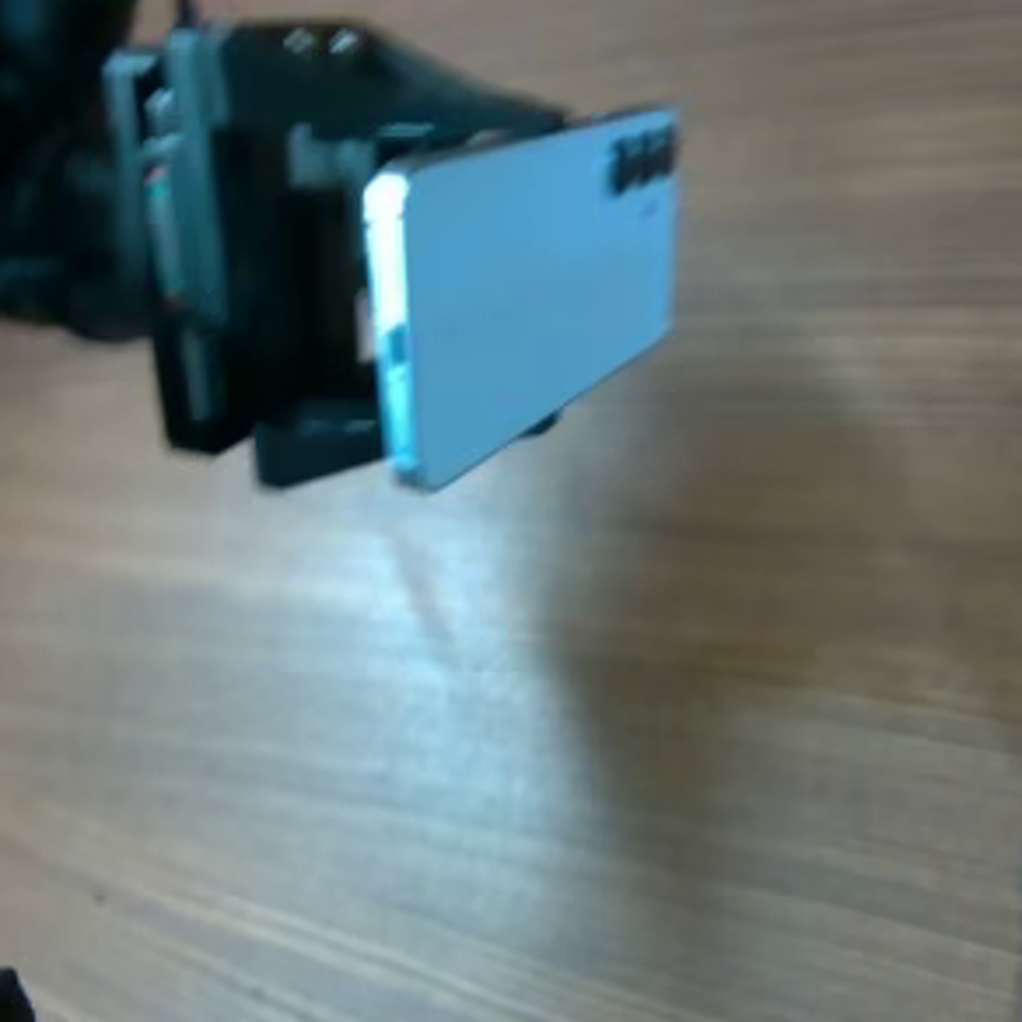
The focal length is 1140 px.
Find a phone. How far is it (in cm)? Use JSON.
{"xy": [526, 225], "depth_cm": 26.6}
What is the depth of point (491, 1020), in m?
0.433
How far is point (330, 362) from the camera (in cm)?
33.1
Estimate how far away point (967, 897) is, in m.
0.379
